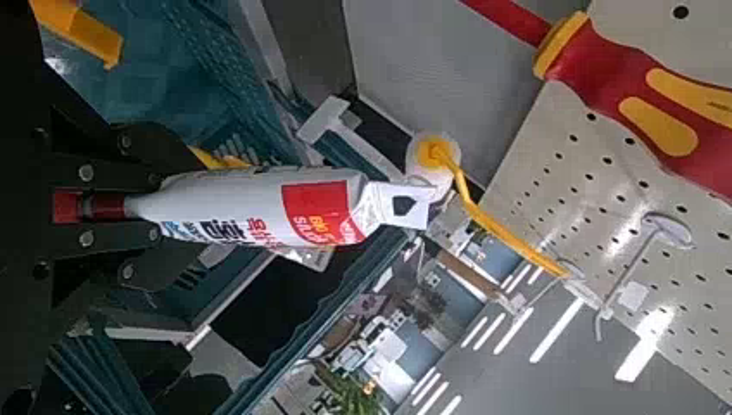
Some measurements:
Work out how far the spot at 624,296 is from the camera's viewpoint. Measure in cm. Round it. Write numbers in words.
forty-one centimetres
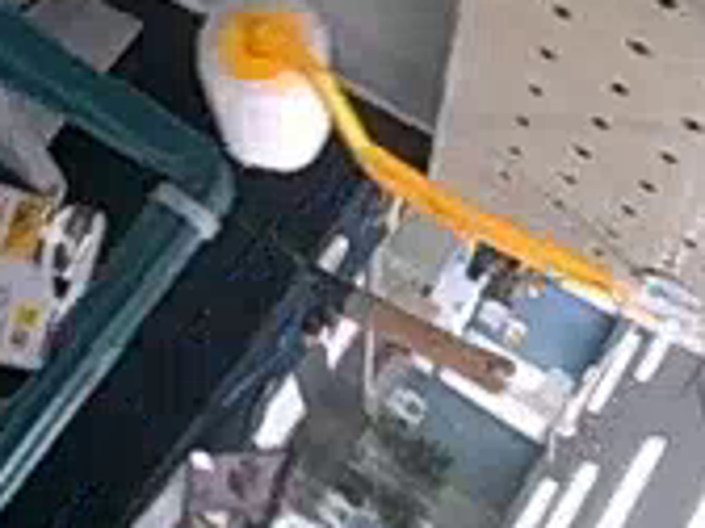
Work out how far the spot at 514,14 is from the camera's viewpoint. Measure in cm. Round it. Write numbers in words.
thirty-four centimetres
